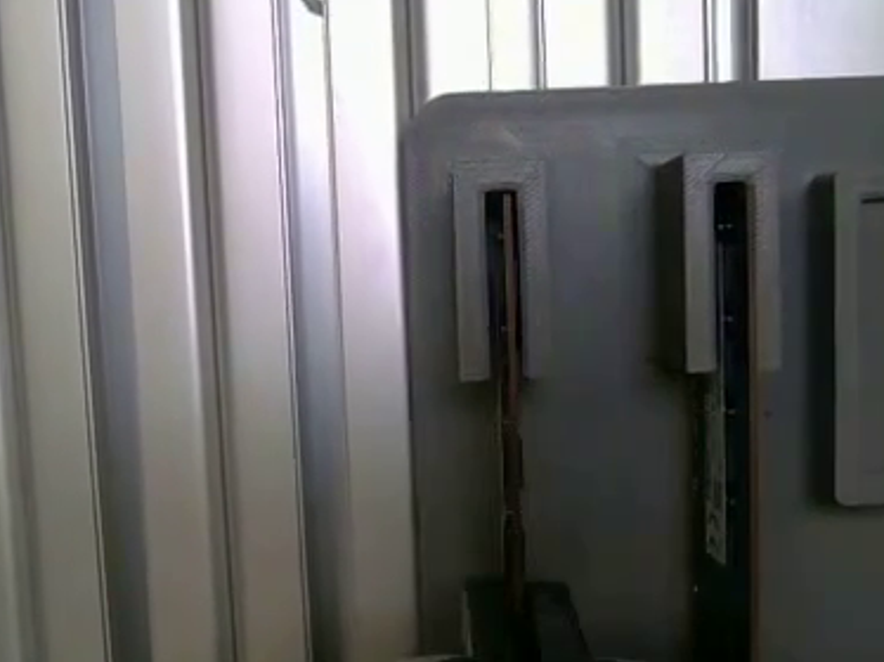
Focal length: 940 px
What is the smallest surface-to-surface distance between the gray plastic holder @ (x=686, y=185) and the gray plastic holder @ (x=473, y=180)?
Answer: 1.9 centimetres
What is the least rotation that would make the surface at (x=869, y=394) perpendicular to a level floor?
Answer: 89°
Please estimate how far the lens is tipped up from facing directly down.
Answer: 3°
